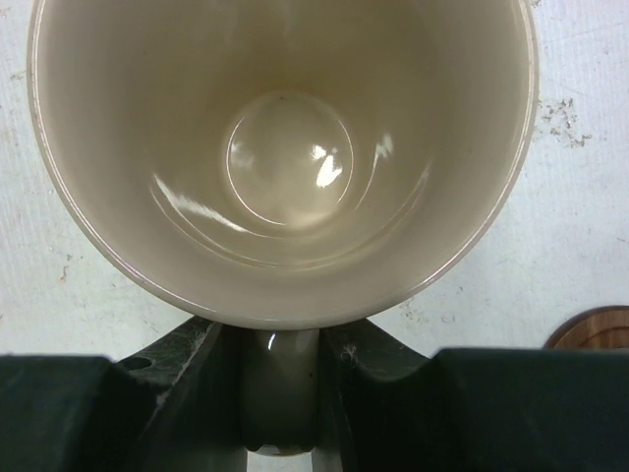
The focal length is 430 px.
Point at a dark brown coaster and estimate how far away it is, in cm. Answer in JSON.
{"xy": [611, 326], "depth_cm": 22.2}
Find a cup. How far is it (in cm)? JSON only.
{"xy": [284, 138], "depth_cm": 17.2}
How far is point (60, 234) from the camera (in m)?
0.22
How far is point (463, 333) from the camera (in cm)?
22.7
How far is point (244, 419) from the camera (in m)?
0.11
